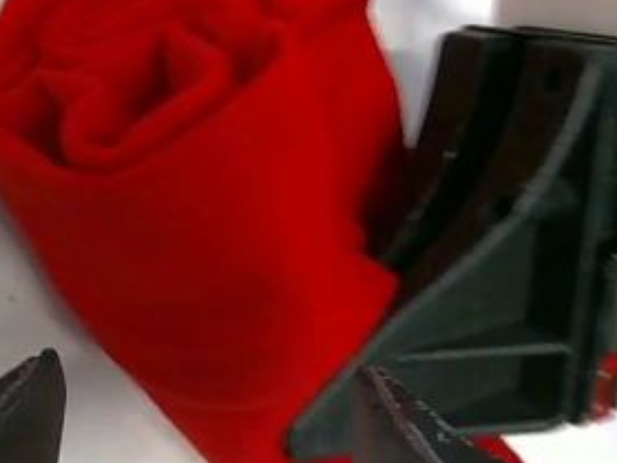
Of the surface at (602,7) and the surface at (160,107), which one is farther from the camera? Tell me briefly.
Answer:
My answer is the surface at (602,7).
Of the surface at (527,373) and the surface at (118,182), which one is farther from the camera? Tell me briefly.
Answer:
My answer is the surface at (527,373).
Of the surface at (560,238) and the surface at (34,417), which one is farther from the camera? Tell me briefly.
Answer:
My answer is the surface at (560,238).
